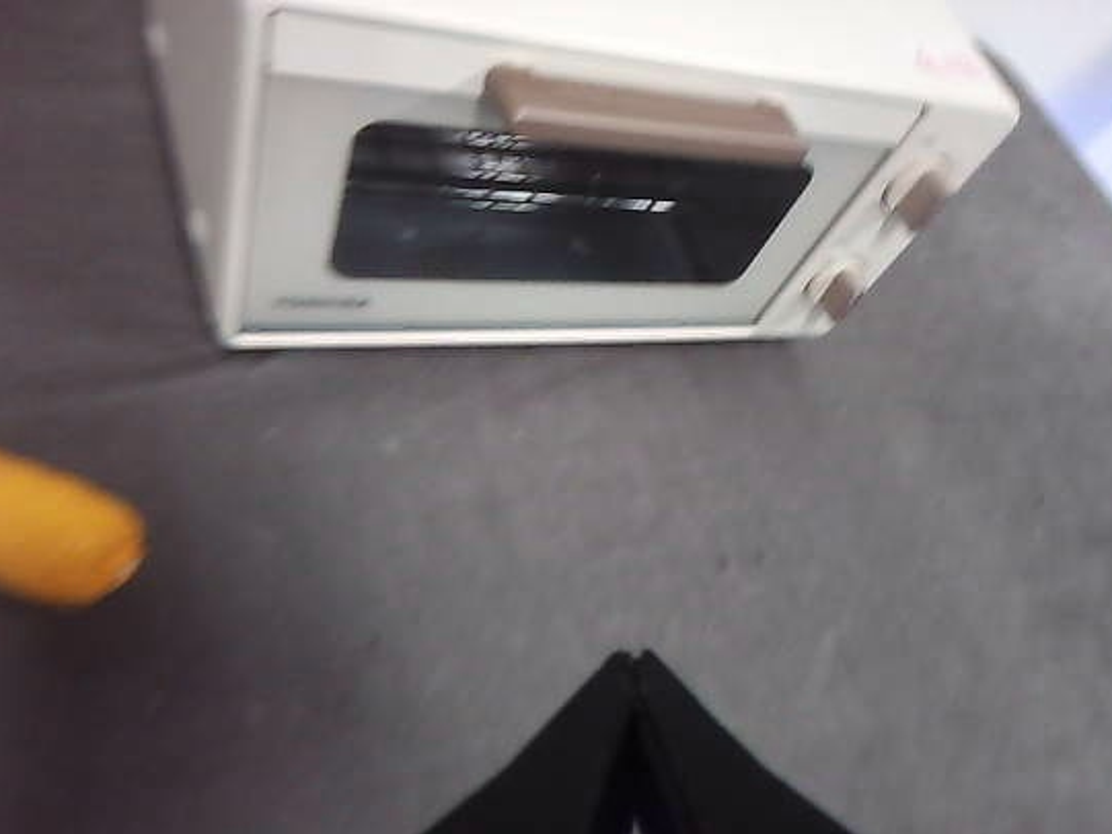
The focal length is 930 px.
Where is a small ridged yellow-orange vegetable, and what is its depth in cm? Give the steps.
Location: (48, 539)
Endpoints: (17, 593), (61, 472)
Apparent size = √((61 − 17)² + (593 − 472)²) = 129 px
Physical size ≈ 4.7 cm
Depth = focal length × physical size / apparent size = 930 × 4.7 / 129 = 33.9 cm
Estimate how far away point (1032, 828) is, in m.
0.495
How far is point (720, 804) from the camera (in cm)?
8.7
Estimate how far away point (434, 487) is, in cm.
46.0
